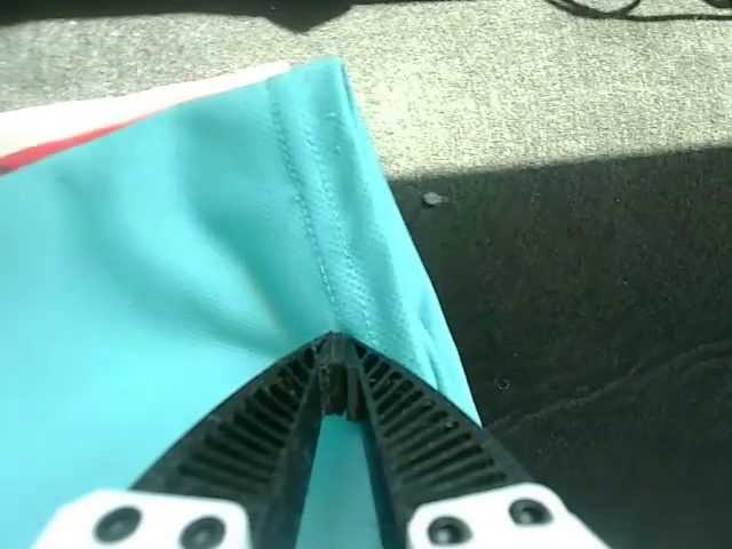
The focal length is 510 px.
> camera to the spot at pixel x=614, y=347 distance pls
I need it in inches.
9.4 inches
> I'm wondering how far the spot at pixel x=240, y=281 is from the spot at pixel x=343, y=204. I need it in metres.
0.037 metres
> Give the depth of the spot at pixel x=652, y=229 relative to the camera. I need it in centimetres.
25.5 centimetres
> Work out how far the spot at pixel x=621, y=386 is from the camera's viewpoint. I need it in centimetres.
23.7 centimetres
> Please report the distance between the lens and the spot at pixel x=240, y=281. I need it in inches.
5.8 inches
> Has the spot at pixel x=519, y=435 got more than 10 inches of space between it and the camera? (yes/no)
No
